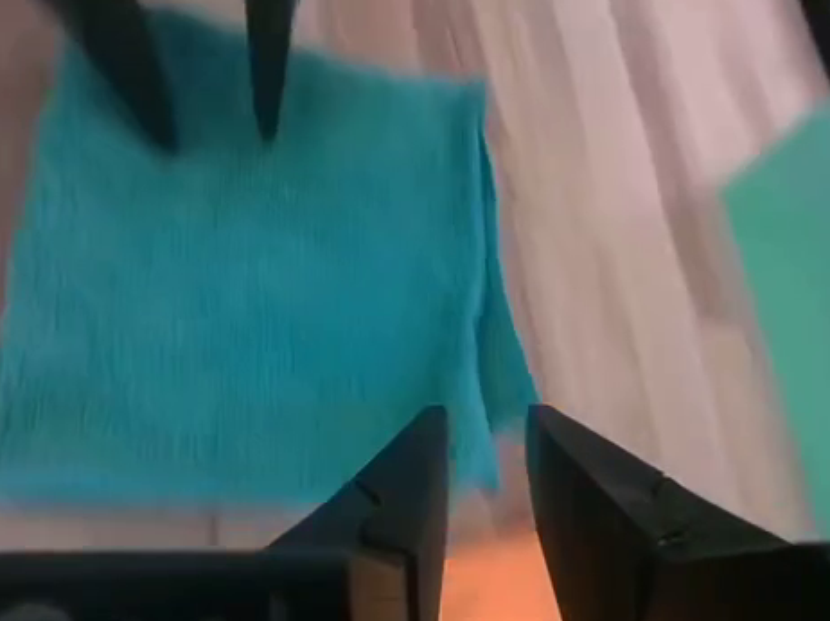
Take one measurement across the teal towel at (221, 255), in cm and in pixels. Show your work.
True size ~ 15.5 cm
Endpoints: (11, 254), (498, 258)
Size in the image = sqrt((498 - 11)**2 + (258 - 254)**2) = 487 px
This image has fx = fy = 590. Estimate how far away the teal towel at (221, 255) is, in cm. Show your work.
Distance = focal length * true size / size in the image = 590 * 15.5 / 487 = 18.8 cm
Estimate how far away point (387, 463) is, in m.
0.08
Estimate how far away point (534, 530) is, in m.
0.20
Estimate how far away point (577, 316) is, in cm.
24.7
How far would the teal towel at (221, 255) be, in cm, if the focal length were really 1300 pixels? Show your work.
Distance = focal length * true size / size in the image = 1300 * 15.5 / 487 = 41.4 cm
